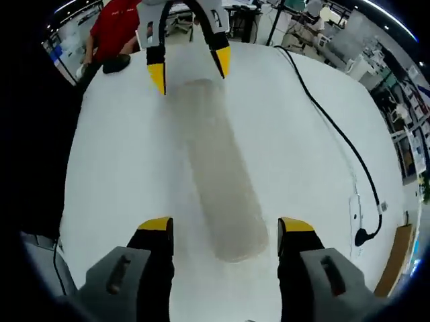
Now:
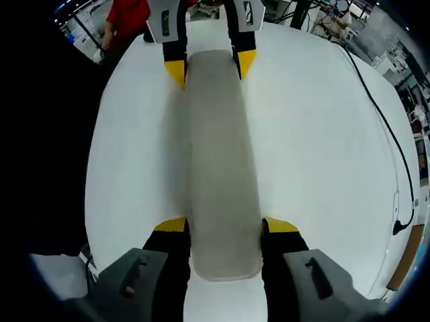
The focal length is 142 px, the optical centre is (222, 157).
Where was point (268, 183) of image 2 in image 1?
[142, 177]
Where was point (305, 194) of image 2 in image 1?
[172, 188]
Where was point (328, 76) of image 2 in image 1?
[241, 80]
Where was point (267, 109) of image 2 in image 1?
[154, 122]
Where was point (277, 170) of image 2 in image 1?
[149, 168]
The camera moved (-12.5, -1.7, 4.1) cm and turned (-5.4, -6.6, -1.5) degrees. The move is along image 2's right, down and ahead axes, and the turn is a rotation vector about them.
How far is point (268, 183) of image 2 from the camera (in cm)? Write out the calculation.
Same point in image 1: (142, 177)
Lens distortion: too large to triangulate
Depth ~ 12.7 cm
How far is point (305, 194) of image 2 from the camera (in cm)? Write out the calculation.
Same point in image 1: (172, 188)
Lens distortion: too large to triangulate
Depth ~ 12.4 cm
